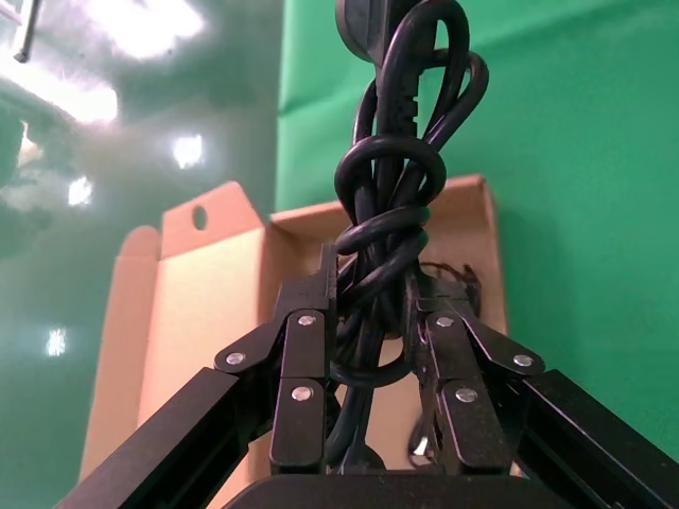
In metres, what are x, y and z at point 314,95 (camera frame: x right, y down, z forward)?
(-0.025, -0.160, 0.467)

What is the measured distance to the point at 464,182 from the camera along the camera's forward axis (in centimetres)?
31.6

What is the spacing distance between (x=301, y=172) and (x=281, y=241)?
0.081m

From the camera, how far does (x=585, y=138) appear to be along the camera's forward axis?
0.334 m

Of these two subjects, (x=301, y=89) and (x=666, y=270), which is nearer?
(x=666, y=270)

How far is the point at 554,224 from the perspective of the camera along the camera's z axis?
0.326 metres

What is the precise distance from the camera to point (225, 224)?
43.9cm

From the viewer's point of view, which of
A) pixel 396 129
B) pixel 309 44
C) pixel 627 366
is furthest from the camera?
pixel 309 44

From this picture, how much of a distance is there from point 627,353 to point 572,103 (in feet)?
0.612

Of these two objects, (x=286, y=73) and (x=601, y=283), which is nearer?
(x=601, y=283)

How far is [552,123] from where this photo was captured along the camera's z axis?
349 millimetres

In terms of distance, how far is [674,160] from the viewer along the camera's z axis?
303mm

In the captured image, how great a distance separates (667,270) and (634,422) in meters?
0.096

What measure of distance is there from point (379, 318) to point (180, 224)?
37.3cm

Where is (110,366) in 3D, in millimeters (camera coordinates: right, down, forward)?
(-235, 115, 472)

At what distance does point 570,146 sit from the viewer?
1.106 ft

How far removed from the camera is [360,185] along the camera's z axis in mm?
152

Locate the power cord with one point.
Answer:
[389, 202]
